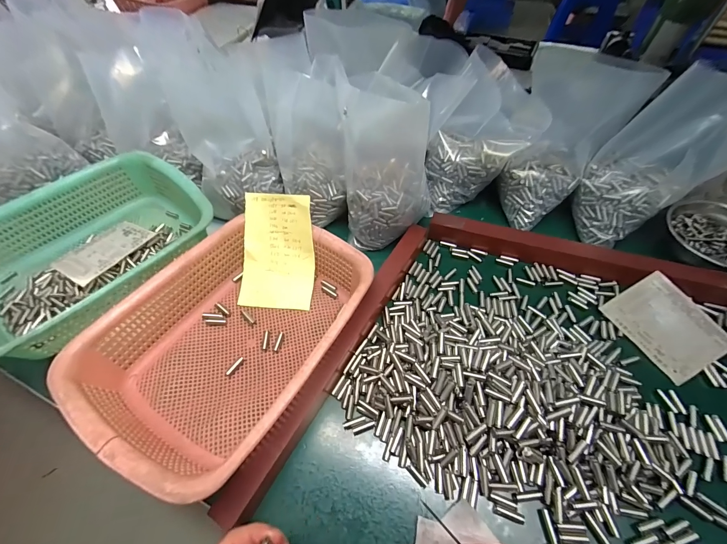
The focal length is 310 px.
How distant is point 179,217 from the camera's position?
49.9 cm

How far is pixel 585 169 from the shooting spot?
43.5 centimetres

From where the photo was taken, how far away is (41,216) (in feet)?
1.430

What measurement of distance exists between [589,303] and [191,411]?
1.625 feet

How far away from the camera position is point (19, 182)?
419mm

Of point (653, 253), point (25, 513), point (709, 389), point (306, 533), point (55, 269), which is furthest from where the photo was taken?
point (25, 513)

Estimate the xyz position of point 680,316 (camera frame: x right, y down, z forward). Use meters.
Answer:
(0.371, 0.053, 0.363)

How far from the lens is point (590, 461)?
0.283 metres

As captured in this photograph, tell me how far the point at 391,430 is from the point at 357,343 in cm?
10.2

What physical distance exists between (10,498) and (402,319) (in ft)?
4.775

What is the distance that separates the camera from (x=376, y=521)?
28.6 centimetres

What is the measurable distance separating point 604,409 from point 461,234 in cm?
26.6

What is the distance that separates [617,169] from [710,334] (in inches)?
9.05

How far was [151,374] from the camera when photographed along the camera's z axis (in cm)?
36.1

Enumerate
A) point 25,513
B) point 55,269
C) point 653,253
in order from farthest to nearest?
point 25,513 > point 653,253 > point 55,269

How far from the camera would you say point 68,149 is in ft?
1.529

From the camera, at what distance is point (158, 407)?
0.341 m

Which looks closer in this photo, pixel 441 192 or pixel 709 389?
pixel 709 389

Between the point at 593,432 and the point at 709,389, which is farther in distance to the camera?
the point at 709,389

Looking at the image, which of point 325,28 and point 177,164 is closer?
point 325,28

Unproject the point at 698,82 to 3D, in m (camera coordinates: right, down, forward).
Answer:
(0.350, -0.198, 0.324)

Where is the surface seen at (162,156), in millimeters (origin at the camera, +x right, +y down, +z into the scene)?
(-319, -183, 492)

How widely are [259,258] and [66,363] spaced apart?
0.728 ft
